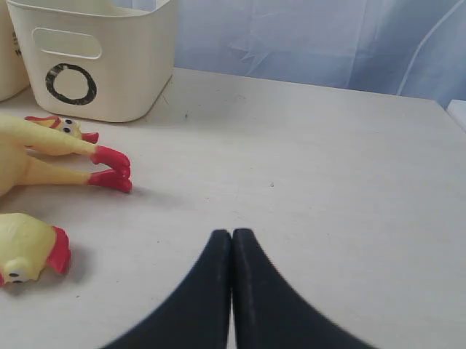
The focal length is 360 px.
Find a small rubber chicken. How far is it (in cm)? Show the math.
Pixel: (33, 245)
Edge pixels: (35, 218), (35, 280)
Size in the image = 280 - 218 = 62 px
True size: about 4.9 cm
Distance = focal length * true size / size in the image = 360 * 4.9 / 62 = 28.5 cm
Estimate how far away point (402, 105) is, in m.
0.642
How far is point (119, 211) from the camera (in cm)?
36.0
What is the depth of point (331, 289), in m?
0.312
